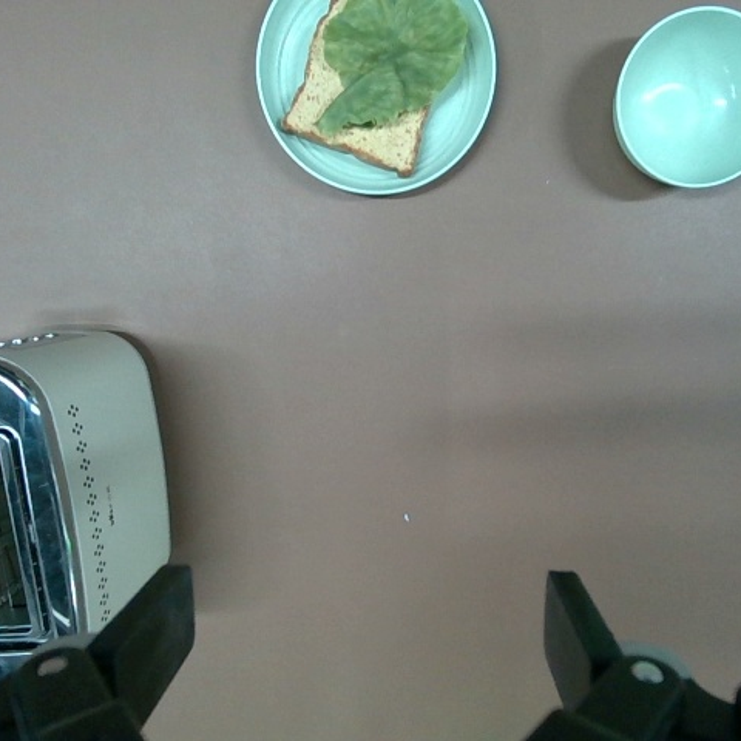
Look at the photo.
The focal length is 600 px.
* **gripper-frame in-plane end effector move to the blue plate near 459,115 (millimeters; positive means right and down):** 53, -254
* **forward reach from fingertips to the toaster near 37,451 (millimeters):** 225
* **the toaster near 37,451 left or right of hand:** left
